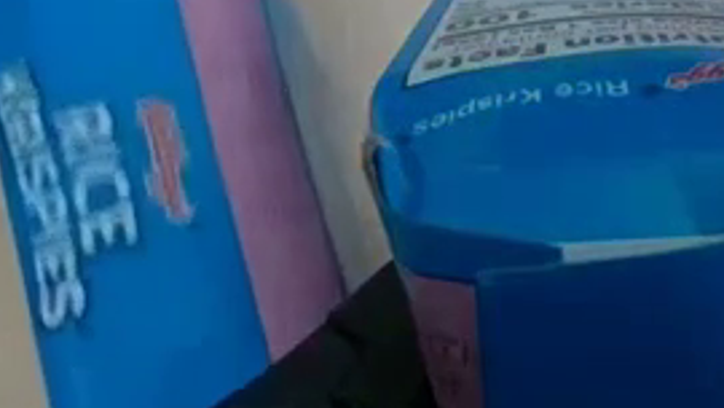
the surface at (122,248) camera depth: 11.8 cm.
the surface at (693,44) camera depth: 6.7 cm.
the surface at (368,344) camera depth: 7.2 cm.
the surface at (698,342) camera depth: 5.8 cm.
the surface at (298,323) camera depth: 11.9 cm.
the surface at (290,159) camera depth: 12.1 cm.
